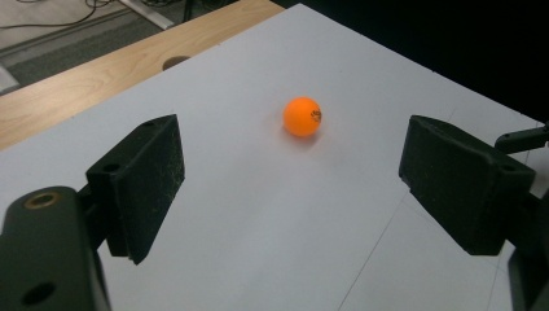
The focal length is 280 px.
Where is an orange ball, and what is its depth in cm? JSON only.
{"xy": [302, 117], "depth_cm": 27.4}
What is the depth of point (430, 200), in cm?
9.0
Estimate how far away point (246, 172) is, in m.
0.265
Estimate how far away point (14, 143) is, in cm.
27.9
